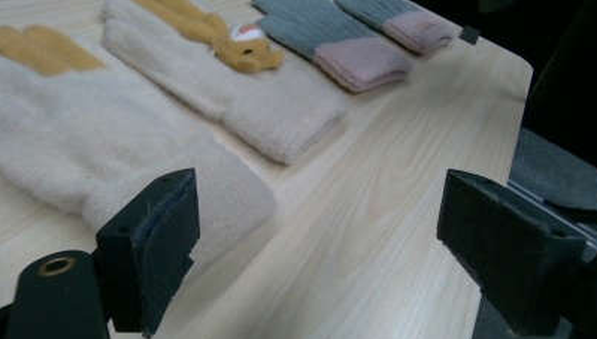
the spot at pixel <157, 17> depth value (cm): 24.1
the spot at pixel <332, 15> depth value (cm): 32.3
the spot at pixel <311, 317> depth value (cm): 14.4
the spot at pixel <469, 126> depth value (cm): 27.3
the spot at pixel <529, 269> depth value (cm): 6.5
